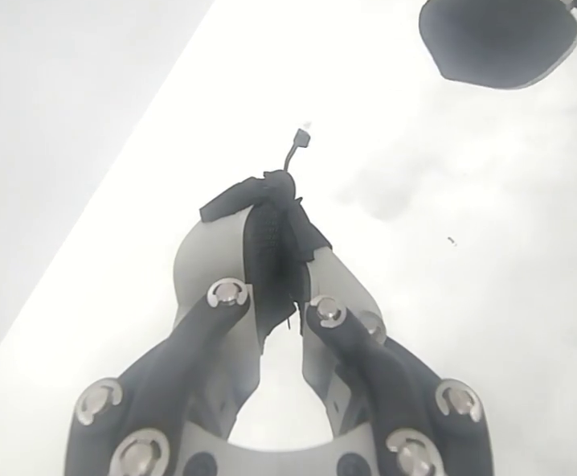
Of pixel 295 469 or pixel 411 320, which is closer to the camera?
pixel 295 469

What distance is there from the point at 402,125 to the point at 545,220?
18.6 cm

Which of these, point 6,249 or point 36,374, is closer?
point 36,374

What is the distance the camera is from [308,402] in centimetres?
39.3

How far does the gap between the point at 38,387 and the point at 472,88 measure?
0.60 metres

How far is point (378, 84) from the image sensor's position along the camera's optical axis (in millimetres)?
414

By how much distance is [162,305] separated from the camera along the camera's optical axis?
40.9cm

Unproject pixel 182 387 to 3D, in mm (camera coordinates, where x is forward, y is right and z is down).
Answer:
(75, -22, 30)

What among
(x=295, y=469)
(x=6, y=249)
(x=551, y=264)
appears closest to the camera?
(x=295, y=469)

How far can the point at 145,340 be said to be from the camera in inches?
16.05

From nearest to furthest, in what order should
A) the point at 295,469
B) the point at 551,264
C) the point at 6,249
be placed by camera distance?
the point at 295,469, the point at 551,264, the point at 6,249

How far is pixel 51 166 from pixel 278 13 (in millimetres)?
844

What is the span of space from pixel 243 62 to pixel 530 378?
1.548ft

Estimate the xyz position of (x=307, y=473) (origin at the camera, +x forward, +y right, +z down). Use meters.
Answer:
(0.063, 0.003, 0.039)

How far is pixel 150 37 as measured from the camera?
1009 millimetres

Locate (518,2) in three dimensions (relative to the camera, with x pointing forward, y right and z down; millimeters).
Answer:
(132, 87, -90)

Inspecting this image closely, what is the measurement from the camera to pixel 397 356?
0.278 ft

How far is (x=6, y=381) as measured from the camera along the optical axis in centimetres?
41.2

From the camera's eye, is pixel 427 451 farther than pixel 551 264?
No

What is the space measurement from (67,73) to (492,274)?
1190 mm

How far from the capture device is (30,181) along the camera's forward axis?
96.2 centimetres

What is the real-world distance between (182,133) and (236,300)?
374 millimetres

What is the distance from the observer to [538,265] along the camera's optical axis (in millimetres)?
390
